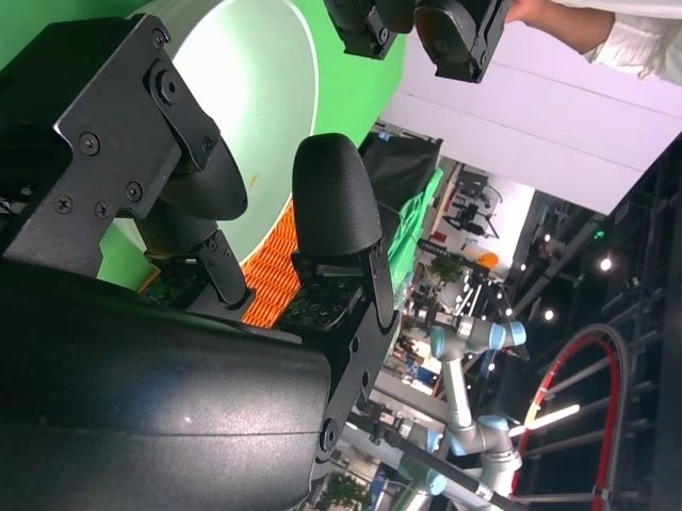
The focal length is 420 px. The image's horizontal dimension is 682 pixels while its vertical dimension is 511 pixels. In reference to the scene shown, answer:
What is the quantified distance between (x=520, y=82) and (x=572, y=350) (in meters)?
3.789

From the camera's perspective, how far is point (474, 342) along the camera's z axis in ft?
4.051

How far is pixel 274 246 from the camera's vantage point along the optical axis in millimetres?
563

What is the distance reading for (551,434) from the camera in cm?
506.8

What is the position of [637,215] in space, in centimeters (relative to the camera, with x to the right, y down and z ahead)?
(350.7, -47.1, 491.9)

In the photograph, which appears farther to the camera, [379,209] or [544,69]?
[544,69]

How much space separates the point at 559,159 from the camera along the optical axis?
2738 mm

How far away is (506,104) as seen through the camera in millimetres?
2715

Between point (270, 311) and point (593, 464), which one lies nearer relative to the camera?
point (270, 311)

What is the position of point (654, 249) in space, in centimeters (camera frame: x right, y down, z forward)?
(316.7, -5.2, 419.5)

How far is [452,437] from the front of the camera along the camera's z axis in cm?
156.0

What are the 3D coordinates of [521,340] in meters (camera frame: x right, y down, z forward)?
(0.538, 0.262, 1.261)

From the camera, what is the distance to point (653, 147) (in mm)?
2394

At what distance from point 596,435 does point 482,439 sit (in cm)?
358.9

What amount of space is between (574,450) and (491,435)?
3913mm

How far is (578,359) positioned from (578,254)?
144.9 cm

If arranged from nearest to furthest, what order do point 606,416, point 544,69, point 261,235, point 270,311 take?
point 261,235 → point 270,311 → point 544,69 → point 606,416

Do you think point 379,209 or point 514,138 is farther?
point 514,138

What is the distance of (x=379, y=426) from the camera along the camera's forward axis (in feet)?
2.792

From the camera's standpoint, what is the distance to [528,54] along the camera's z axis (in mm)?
2448

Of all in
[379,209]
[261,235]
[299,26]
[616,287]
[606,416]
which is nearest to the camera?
[299,26]

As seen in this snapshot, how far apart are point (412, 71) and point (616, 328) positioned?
358.9 cm

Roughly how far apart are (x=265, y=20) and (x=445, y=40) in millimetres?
136
